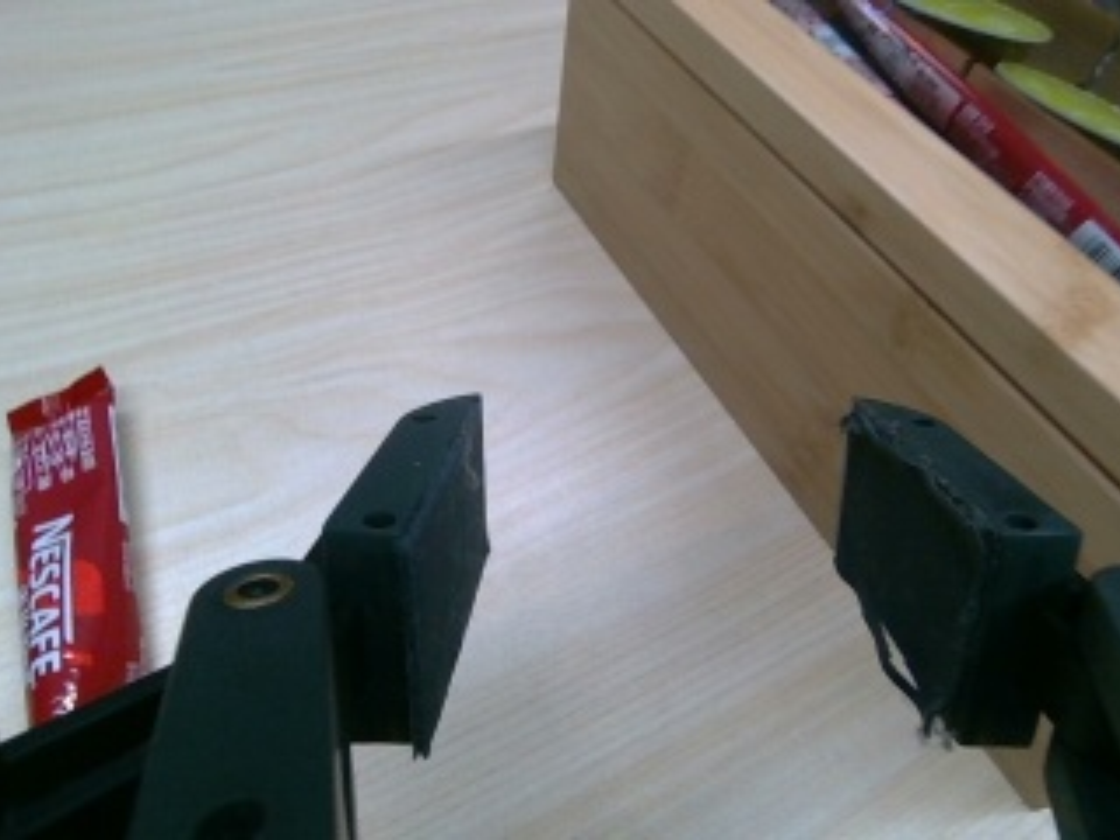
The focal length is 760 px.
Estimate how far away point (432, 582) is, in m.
0.078
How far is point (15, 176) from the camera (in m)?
0.241
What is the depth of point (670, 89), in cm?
19.2
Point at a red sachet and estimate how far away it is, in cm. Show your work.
Location: (75, 537)
Edge pixels: (15, 550), (126, 541)
Size in the image = sqrt((126 - 15)**2 + (550 - 541)**2) = 111 px
Actual size ~ 2.3 cm
Depth = focal length * actual size / size in the image = 760 * 2.3 / 111 = 15.7 cm
